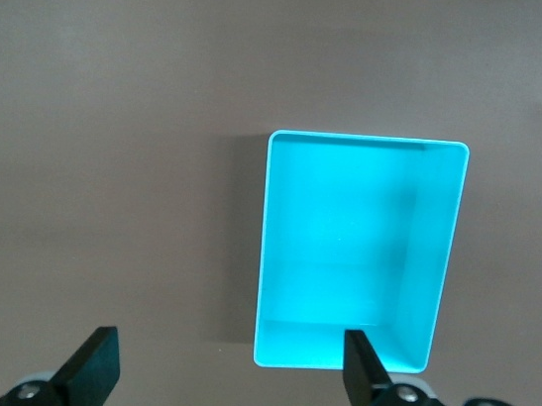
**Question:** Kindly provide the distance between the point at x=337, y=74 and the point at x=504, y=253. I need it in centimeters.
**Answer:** They're about 38 cm apart.

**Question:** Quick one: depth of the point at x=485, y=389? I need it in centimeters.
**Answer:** Around 66 cm.

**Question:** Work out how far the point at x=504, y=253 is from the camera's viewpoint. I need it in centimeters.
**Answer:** 60 cm.

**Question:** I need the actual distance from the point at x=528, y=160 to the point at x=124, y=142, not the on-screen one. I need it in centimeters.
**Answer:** Somewhere around 59 cm.

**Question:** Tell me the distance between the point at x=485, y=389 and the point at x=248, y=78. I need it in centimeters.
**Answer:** 64 cm or so.

